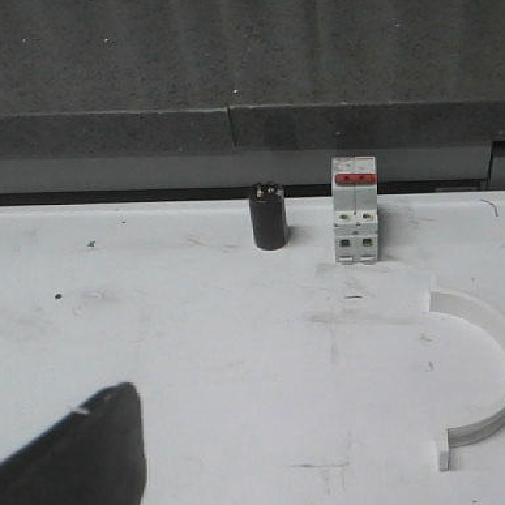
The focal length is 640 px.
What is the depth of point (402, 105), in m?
0.525
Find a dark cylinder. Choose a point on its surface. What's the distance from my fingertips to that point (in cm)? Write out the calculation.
Where the fingertips would meet: at (358, 428), depth ≈ 11.7 cm
Dark cylinder: at (265, 196), depth ≈ 51.1 cm
Ahead = object depth - fingertip depth = 51.1 - 11.7 = 39.4 cm
Right of the fingertips ≈ -6.3 cm
Down from the fingertips ≈ -7.7 cm
Straight-line distance = √(ahead² + right² + down²) = √(39.4² + (-6.3)² + (-7.7)²) = 40.6 cm
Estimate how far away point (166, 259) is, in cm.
53.6
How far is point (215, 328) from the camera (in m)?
0.476
